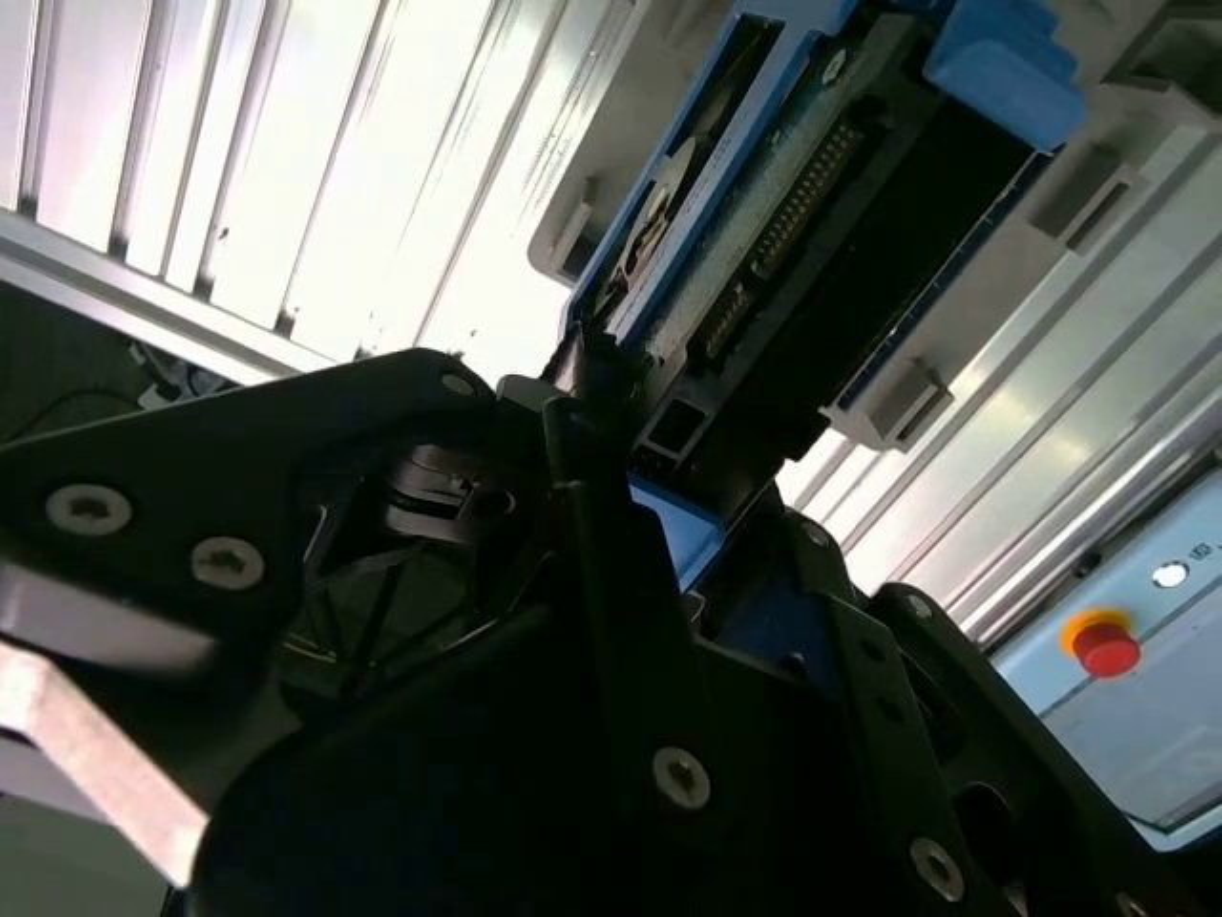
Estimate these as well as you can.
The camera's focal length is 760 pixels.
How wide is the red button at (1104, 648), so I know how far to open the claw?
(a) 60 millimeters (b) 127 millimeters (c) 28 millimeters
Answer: (c)
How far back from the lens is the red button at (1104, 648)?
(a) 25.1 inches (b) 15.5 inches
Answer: (b)
